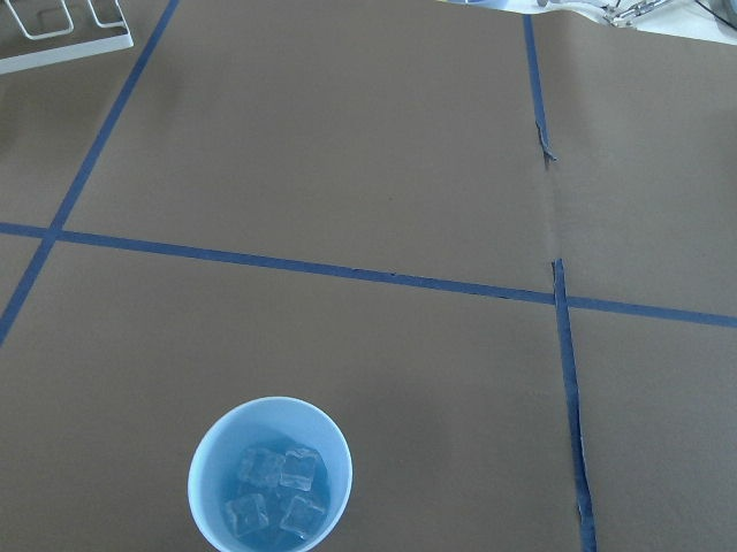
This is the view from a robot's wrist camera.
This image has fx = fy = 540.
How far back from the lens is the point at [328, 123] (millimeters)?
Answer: 506mm
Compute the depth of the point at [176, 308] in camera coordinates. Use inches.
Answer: 15.4in
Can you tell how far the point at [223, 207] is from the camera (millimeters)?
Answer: 443mm
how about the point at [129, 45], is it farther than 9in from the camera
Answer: yep
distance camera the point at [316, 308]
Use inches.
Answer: 15.8in
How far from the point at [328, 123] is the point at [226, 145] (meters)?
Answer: 0.097m
